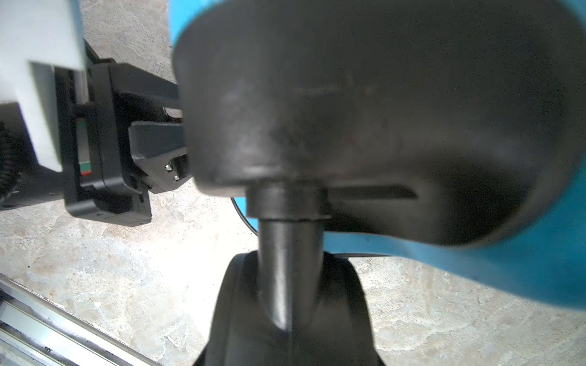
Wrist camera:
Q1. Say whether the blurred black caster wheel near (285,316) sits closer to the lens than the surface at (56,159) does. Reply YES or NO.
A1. YES.

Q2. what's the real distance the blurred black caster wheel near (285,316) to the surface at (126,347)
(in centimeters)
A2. 31.2

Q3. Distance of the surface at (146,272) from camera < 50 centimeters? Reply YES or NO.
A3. YES.

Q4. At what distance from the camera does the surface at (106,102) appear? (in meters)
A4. 0.114

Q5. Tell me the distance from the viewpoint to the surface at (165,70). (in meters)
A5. 0.254

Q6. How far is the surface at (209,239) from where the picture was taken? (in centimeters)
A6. 24.9

